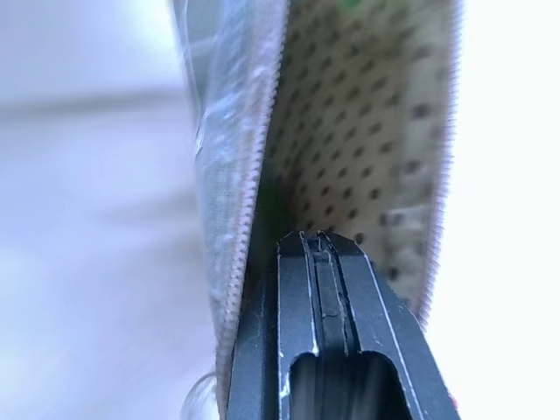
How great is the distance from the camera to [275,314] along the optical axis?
0.210 ft

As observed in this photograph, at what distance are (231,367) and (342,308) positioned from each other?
0.074 ft

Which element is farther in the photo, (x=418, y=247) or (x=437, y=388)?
(x=418, y=247)

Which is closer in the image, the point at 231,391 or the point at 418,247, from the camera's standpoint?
the point at 231,391

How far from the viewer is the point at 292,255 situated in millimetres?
75

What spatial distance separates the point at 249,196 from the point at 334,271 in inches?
0.91

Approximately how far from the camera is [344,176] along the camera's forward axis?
0.342ft

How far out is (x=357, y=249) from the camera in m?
0.076

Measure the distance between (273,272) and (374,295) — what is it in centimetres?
2.1

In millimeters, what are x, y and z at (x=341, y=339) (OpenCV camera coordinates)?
(12, 23, 60)

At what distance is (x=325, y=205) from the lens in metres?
0.111

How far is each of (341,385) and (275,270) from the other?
2.5cm

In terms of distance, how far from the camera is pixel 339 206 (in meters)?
0.104

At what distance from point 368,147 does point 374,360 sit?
5.8cm

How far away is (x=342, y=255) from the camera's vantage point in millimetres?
74

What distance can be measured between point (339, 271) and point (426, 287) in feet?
0.069

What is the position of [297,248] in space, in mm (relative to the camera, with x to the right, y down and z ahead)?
(5, 9, 78)

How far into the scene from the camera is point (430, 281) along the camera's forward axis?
0.244ft

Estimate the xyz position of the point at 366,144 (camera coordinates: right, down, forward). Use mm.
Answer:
(26, -18, 97)

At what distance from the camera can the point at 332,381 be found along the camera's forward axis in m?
0.061
